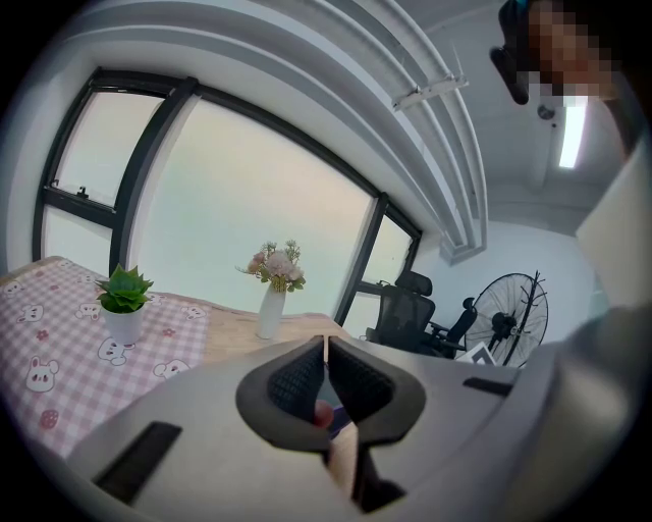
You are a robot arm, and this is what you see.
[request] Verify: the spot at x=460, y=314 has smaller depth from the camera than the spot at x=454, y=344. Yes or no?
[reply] no
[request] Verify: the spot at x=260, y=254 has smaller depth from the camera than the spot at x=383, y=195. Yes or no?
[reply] yes
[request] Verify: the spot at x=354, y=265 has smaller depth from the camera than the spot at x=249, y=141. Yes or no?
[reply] no
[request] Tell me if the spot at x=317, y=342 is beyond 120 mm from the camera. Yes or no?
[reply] no
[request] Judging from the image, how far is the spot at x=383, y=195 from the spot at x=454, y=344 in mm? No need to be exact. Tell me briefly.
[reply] ~1579 mm
